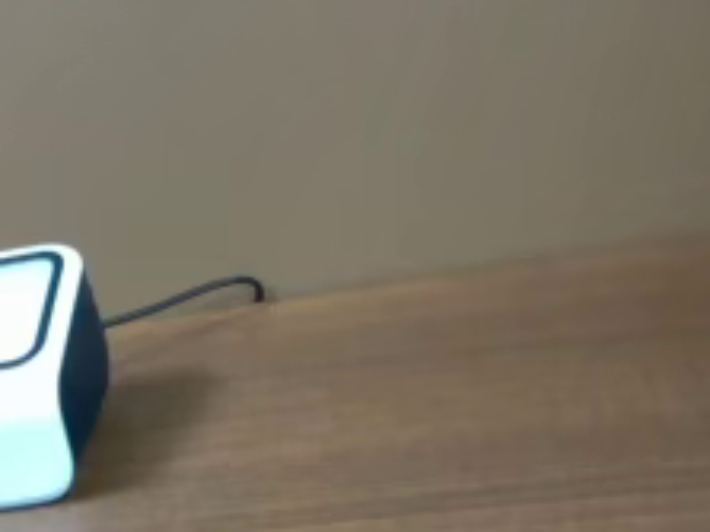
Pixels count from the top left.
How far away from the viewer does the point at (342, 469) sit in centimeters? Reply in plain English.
Roughly 45.7cm from the viewpoint.
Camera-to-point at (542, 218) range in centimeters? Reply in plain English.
Looks like 61.5cm.
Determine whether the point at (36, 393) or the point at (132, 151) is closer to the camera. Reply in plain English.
The point at (36, 393) is closer.
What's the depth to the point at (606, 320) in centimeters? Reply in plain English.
53.9cm.
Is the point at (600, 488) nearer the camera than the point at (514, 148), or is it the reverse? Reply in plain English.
Closer: the point at (600, 488)
